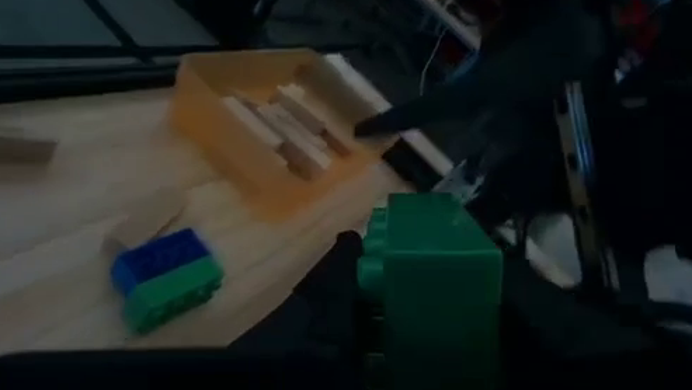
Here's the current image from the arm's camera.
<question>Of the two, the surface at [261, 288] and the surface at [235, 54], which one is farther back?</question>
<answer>surface at [235, 54]</answer>
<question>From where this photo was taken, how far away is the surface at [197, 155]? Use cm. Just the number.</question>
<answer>46.4</answer>
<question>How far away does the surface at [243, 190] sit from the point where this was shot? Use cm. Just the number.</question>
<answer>46.1</answer>
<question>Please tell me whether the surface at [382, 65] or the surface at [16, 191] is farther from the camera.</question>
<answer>surface at [382, 65]</answer>
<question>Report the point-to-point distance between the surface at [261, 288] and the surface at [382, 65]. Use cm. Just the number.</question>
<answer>344.3</answer>
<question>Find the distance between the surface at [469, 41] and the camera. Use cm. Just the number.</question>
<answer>295.5</answer>
